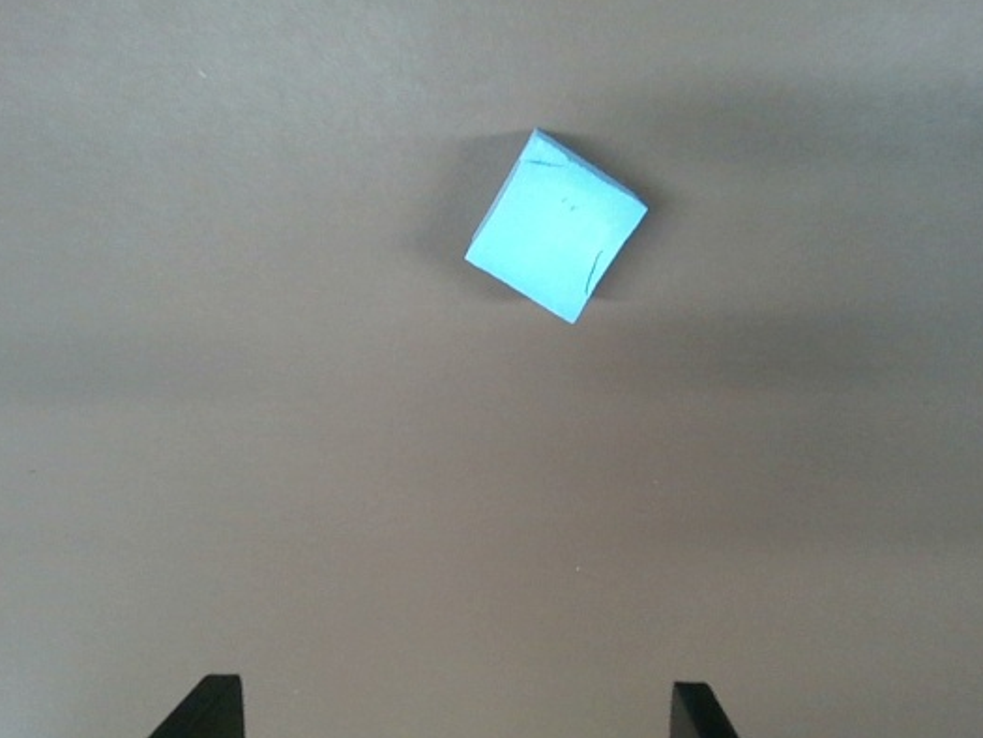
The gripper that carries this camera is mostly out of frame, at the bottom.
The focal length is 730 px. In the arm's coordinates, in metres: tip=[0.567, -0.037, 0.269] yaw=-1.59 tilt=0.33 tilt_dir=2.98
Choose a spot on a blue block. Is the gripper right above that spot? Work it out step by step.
Blue block: pixel (558, 223)
Where the gripper would land: (506, 360)
Gap right in the picture ≈ 0.028 m
Gap up in the picture ≈ 0.083 m
Picture right, in the arm's axes = (cos(yaw), sin(yaw)) = (cos(-1.59), sin(-1.59)) = (-0.019, -1.000)
Picture up, in the arm's axes = (-sin(yaw), cos(yaw)) = (1.000, -0.019)
Move = gap right × picture right + gap up × picture up = 0.028 × (-0.019, -1.000) + 0.083 × (1.000, -0.019) = (0.082, -0.030) m
New position = tip + move = (0.567, -0.037) + (0.082, -0.030) = (0.649, -0.067) m
Distance to move = √(0.082² + (-0.030)²) = 0.087 m
Lined up (within 0.02 m)? 0.087 ≥ 0.02, so no
